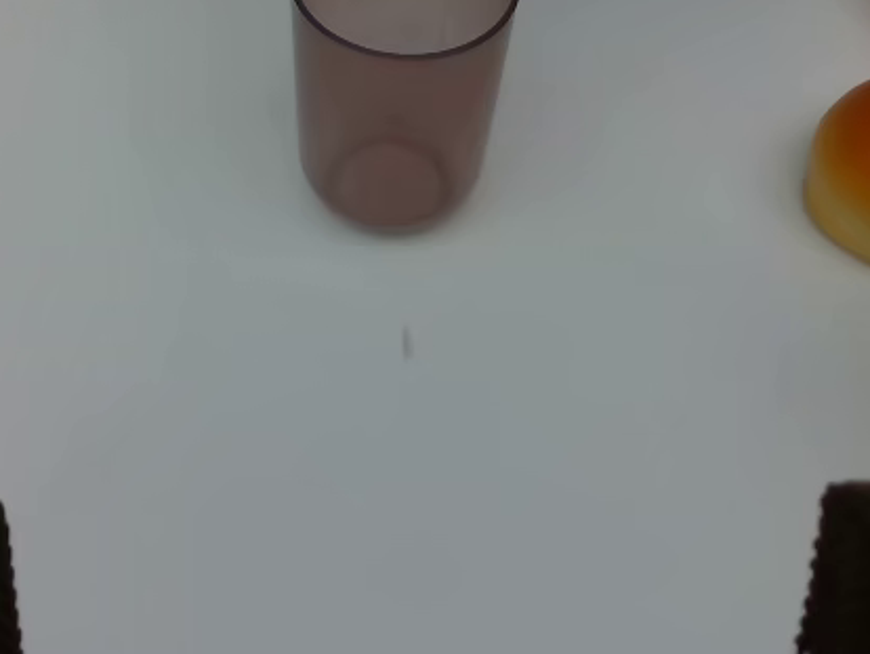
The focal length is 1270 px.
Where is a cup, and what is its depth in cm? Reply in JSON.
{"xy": [402, 59], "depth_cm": 35.1}
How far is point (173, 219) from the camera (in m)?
0.435
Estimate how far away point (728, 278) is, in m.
0.431
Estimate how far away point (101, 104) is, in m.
0.465
